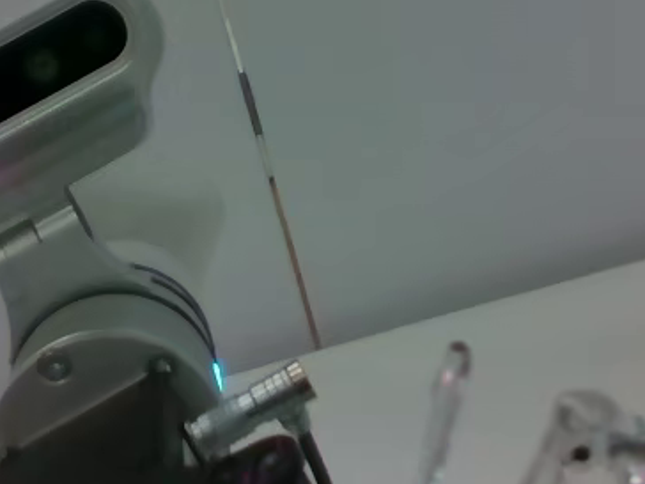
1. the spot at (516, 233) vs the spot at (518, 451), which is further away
spot at (516, 233)
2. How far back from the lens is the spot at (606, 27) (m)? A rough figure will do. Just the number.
0.72
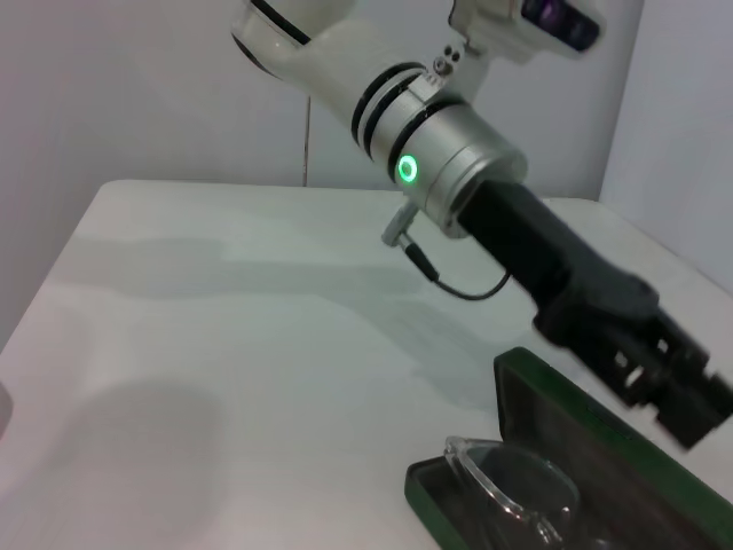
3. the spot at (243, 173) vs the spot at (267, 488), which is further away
spot at (243, 173)
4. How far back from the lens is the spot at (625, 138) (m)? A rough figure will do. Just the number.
0.83
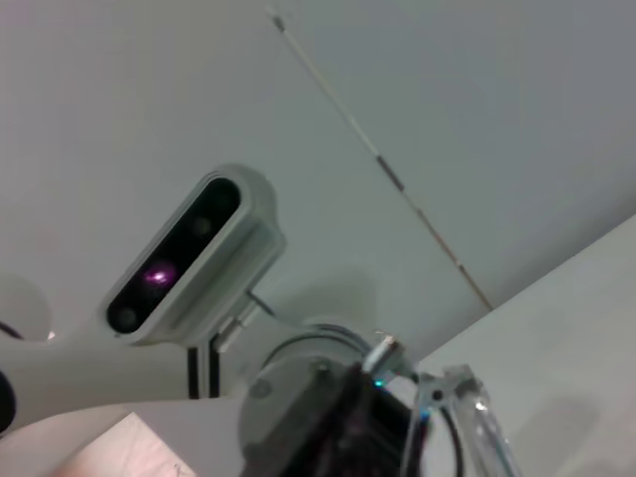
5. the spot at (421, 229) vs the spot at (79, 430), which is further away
spot at (79, 430)
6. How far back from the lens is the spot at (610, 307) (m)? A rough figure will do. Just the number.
0.65
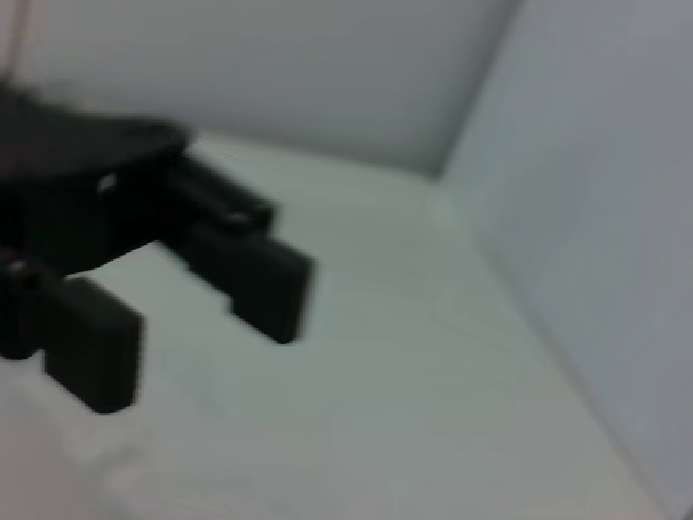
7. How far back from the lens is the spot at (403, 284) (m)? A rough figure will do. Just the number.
0.67
